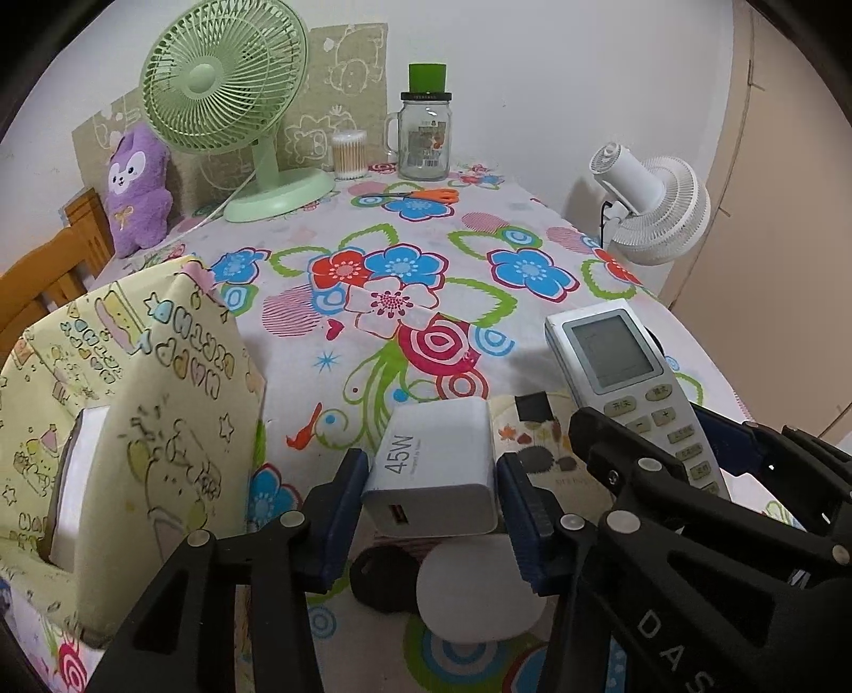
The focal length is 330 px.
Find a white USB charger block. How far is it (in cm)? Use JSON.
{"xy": [430, 484], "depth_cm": 10.3}
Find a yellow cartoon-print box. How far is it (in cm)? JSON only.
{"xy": [152, 347], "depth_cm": 8.0}
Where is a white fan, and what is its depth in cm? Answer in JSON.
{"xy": [658, 217], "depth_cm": 49.2}
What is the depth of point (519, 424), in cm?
16.0
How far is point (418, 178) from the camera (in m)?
0.423
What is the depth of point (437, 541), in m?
0.135
